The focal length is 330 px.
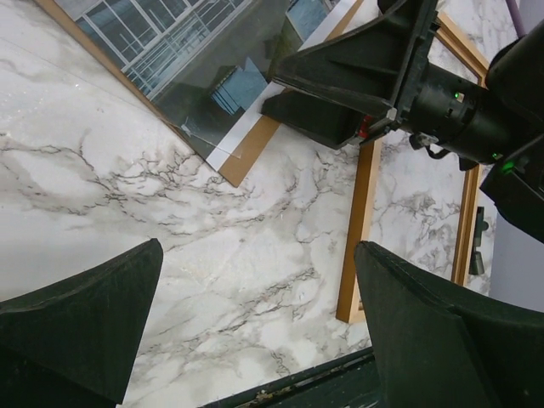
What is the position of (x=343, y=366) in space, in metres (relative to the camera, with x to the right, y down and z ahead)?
(0.089, 0.204, 0.425)

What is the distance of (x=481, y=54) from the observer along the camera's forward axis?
0.57 meters

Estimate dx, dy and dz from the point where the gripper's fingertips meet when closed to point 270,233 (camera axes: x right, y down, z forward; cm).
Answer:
(0.3, 0.6, 18.1)

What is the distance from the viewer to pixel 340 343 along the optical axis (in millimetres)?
414

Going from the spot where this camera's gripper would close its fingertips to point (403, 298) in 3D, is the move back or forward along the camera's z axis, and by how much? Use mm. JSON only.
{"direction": "back", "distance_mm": 52}

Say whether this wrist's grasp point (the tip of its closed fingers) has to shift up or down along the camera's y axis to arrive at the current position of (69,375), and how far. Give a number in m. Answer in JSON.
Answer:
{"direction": "down", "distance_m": 0.021}

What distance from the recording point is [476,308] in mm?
75

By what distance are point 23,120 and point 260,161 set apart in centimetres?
18.1

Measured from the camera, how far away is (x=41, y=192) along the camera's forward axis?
20.9cm

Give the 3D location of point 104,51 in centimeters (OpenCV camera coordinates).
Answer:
(-11.5, -10.6, 22.2)

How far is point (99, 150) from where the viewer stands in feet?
0.75

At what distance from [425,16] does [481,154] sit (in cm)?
12.7

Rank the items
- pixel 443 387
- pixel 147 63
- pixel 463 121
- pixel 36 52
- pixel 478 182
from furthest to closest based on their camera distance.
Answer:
pixel 478 182 > pixel 463 121 > pixel 147 63 > pixel 36 52 > pixel 443 387

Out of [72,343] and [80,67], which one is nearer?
[72,343]

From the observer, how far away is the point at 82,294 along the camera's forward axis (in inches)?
3.36

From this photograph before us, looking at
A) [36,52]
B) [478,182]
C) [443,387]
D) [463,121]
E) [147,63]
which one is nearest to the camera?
[443,387]

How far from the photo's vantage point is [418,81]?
9.41 inches

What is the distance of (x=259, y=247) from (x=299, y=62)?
17.2cm

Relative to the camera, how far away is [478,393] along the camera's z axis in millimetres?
68

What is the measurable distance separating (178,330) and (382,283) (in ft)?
0.70

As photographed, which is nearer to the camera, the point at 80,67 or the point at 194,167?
the point at 80,67

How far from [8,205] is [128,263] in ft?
0.47

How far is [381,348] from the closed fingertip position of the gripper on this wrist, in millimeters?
63

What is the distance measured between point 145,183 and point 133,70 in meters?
0.08

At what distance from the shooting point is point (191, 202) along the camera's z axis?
27.4 centimetres

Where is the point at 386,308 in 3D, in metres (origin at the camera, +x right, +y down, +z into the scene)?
(0.038, 0.033, 0.111)

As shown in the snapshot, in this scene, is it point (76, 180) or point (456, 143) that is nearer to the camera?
point (76, 180)
